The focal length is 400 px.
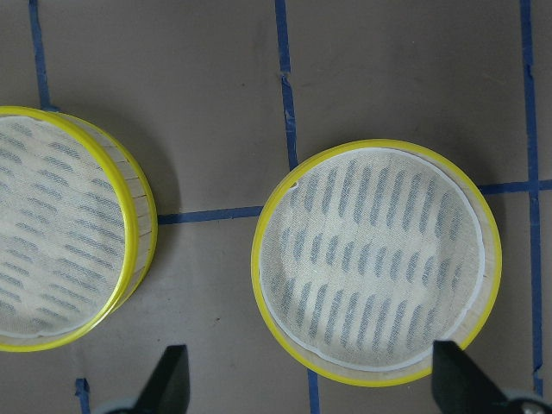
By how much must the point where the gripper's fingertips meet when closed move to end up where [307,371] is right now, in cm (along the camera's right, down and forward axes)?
(2.0, 11.6, 26.4)

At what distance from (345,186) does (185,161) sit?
16.2 cm

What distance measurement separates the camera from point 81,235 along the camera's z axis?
388mm

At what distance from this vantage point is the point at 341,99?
39.7 centimetres

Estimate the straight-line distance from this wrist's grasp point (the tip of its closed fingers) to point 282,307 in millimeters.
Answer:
232

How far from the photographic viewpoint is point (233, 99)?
0.398m

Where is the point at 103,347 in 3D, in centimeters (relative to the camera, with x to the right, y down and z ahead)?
(-18.4, 14.9, 42.5)

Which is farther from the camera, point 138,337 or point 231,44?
point 138,337

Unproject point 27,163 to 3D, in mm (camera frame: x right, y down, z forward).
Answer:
(-239, -42, 381)

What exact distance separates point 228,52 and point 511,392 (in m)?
0.458

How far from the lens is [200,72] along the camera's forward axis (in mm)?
396

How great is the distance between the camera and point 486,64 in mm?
391

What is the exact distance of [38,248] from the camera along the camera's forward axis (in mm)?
390

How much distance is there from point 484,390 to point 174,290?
34.9cm

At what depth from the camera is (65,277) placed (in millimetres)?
391

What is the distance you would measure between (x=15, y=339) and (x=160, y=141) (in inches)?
9.15

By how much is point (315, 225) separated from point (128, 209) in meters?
0.170

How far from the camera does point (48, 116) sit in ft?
1.119

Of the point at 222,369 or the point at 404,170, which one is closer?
the point at 404,170

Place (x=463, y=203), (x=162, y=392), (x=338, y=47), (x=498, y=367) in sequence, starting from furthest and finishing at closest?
(x=498, y=367)
(x=338, y=47)
(x=463, y=203)
(x=162, y=392)

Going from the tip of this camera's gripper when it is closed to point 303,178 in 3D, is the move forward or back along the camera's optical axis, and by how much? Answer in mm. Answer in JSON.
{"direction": "forward", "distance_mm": 218}

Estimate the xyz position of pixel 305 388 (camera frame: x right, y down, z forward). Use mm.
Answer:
(30, 193, 426)

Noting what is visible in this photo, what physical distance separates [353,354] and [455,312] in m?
0.107

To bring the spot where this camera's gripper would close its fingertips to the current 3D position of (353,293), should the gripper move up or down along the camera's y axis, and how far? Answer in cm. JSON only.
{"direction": "down", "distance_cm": 2.7}

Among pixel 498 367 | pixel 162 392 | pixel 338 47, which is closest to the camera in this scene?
pixel 162 392

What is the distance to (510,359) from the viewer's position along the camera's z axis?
0.419 metres

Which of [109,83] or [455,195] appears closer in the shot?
[455,195]
